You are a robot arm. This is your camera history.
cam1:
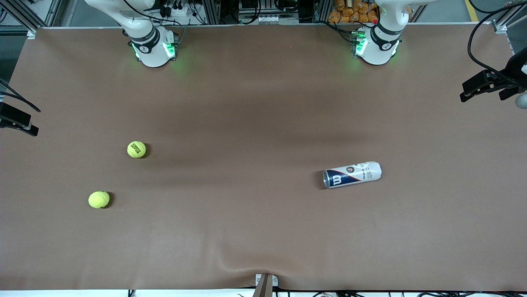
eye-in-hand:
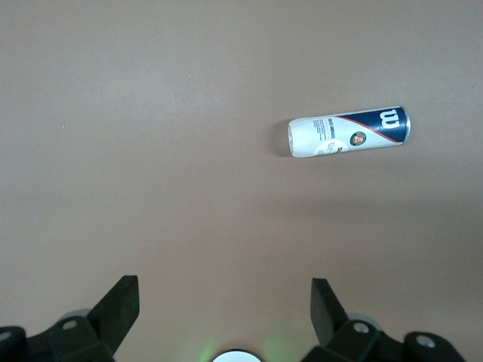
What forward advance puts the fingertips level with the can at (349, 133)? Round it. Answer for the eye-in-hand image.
Approximately 38 cm.
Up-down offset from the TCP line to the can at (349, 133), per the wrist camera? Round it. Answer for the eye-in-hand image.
12 cm up.
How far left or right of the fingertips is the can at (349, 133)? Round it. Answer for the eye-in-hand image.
20 cm right.
